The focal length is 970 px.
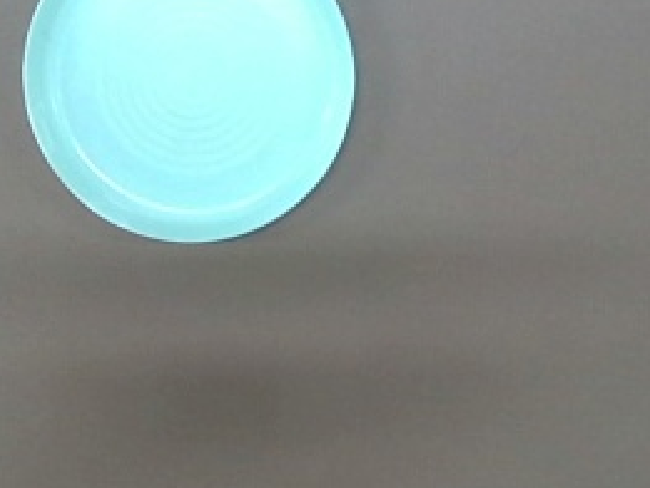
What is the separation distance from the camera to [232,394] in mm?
575

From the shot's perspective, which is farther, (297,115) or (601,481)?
(601,481)

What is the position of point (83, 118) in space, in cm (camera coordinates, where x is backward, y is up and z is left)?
(-53.3, 7.1, 13.6)

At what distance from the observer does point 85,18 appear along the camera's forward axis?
52.4 centimetres

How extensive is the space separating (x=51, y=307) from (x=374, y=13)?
0.253 meters

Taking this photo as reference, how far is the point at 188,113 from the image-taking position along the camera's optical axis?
1.763ft

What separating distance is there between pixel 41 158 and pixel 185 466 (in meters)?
0.201

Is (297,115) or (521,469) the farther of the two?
(521,469)

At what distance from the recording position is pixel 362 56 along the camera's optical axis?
21.49 inches

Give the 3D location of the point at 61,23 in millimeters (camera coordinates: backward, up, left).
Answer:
(-523, 122, 146)

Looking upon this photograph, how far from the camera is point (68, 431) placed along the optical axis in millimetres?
573

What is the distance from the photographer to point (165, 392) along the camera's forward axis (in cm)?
57.3

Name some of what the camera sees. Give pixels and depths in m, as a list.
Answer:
- green plate (188,80): 0.535 m

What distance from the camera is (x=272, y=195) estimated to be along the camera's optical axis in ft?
1.792

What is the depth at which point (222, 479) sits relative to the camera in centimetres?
58.3

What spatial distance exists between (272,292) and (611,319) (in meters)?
0.202

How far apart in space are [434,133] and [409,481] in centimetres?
20.9
